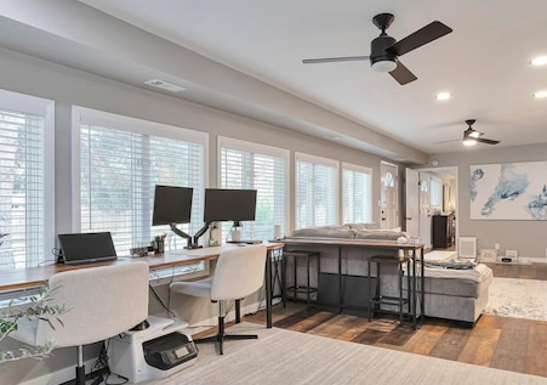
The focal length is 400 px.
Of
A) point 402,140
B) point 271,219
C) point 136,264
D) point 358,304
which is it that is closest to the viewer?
point 136,264

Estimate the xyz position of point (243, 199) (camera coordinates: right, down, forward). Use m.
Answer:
(-0.29, 0.08, 4.12)

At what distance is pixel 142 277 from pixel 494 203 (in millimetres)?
7822

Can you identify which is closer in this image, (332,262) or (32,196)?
(32,196)

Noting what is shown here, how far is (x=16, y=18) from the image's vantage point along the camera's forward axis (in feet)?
8.35

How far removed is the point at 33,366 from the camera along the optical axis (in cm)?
280

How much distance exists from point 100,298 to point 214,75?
218cm

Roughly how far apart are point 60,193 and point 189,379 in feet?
5.47

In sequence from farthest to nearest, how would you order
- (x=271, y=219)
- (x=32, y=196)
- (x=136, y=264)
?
(x=271, y=219), (x=32, y=196), (x=136, y=264)

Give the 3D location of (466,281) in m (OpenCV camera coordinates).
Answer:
(1.89, 0.87, 3.66)

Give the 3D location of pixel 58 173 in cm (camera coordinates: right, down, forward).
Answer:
(-157, -13, 316)

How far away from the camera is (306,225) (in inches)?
225

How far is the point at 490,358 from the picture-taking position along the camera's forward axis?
286 centimetres

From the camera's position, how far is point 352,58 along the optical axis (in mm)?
2974

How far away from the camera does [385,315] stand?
4.17 metres

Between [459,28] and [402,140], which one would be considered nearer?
[459,28]

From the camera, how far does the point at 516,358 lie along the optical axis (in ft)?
9.28

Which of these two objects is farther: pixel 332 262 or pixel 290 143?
pixel 290 143

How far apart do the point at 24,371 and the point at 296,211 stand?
3.51 m

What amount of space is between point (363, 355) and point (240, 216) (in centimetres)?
181

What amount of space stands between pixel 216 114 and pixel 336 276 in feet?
7.36

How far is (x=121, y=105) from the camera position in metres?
3.59

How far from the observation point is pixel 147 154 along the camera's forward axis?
3.78 metres
